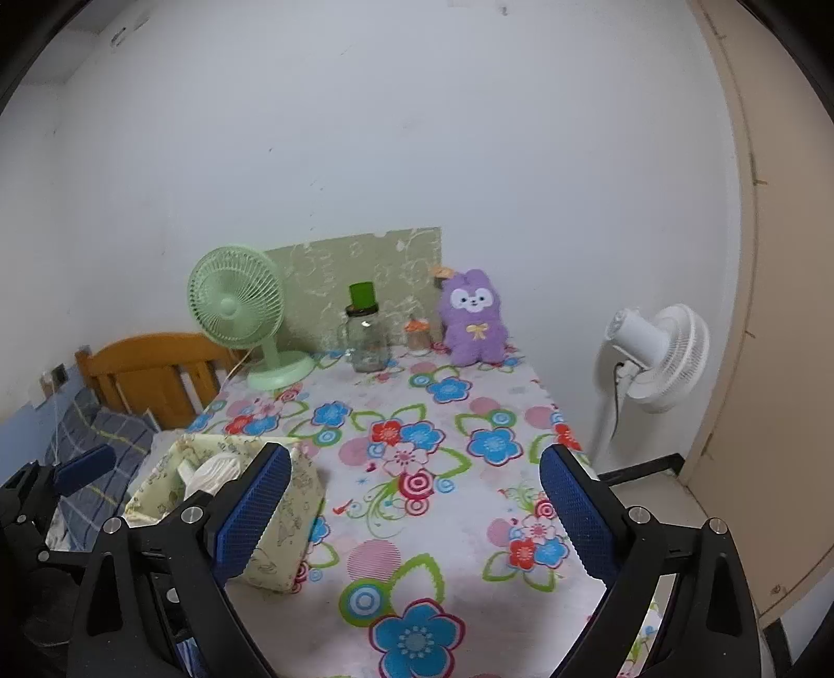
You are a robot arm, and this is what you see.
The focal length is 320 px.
(1) Would a robot that picked up the box @ (276, 559) and carried it to the green fan @ (235, 290) need to move it farther from the camera or closer to the camera?
Solution: Farther
(2) Does the white floor fan @ (667, 349) have to shift right or left so it's in the horizontal middle of the photo?
Solution: Left
(3) Consider the cloth @ (441, 564). Is the white floor fan @ (667, 349) to its right or its left in the image?
Solution: Right
(4) Reply with right or left: which side of the box @ (276, 559) is the white floor fan @ (667, 349) on in the image?
Solution: Right
(5) which direction does the green fan @ (235, 290) have to move sideways to be centered in the pic?
Solution: Right
(6) As the frame is displayed, does the box @ (276, 559) sit down or up from the purple plush?
Solution: Down
(7) Which way must the green fan @ (235, 290) move to reach the purple plush, left or right?
Solution: Right
